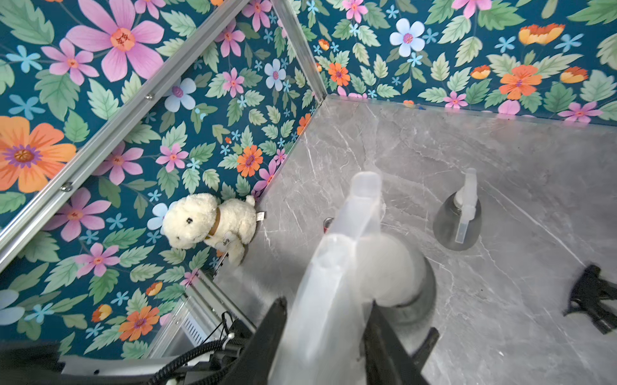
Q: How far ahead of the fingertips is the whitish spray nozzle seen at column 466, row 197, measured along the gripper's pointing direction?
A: Still 21.3 cm.
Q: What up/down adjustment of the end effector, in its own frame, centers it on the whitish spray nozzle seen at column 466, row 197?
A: Go 6.3 cm down.
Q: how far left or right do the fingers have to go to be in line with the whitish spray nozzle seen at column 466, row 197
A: Estimate: 21.0 cm right.
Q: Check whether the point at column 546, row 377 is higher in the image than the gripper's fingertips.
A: No.
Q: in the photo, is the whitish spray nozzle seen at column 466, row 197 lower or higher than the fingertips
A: In the photo, the whitish spray nozzle seen at column 466, row 197 appears higher than the fingertips.
